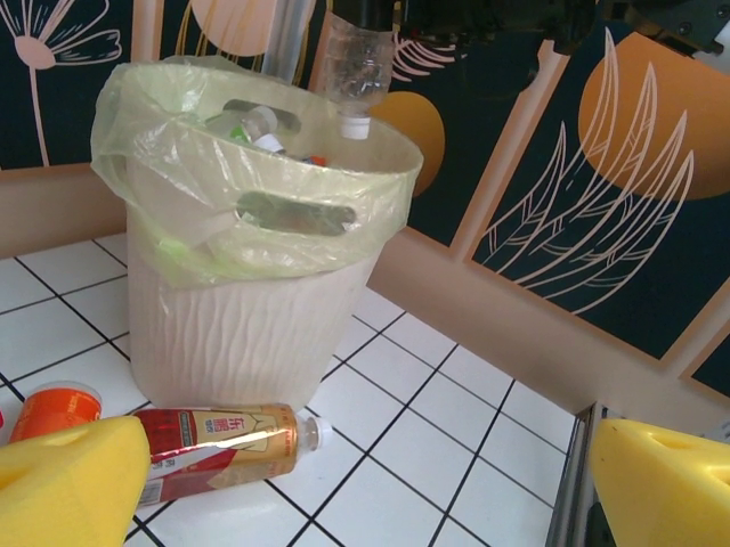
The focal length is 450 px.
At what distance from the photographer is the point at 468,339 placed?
2.592ft

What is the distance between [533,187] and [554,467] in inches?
15.21

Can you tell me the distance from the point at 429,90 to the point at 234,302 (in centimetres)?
50.8

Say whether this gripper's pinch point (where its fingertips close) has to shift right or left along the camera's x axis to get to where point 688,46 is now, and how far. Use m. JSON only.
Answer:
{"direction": "right", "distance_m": 0.191}

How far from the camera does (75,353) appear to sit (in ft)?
1.569

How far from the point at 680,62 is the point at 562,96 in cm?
13.3

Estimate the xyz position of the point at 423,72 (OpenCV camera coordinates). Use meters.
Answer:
(0.095, -0.317, 0.698)

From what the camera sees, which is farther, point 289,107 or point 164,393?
point 289,107

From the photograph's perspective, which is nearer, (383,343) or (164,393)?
(164,393)

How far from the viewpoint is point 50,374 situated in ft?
1.469

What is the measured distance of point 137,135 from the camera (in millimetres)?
280

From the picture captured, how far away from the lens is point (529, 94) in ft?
2.077

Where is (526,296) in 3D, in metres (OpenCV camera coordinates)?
(0.261, 0.033, 0.719)

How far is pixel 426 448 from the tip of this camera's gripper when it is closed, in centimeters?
46.4

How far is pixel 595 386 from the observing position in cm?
70.3

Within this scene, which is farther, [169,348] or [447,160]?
[447,160]

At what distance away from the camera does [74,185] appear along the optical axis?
60.7 centimetres

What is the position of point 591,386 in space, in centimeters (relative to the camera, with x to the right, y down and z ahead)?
(36.1, 17.5, 70.7)

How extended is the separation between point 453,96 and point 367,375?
43.7cm

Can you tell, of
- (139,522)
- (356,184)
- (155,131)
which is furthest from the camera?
(139,522)

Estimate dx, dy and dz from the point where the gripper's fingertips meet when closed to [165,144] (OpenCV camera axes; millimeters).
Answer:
(-126, -118, 189)

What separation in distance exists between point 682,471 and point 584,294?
66.8 cm

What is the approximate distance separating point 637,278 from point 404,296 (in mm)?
370

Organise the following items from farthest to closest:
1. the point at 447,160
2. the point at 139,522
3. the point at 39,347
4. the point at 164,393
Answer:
the point at 447,160, the point at 39,347, the point at 164,393, the point at 139,522

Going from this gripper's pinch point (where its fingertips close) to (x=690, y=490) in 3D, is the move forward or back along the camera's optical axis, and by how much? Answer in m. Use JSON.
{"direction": "back", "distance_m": 0.027}

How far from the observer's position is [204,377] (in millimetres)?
408

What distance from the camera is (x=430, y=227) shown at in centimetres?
76.7
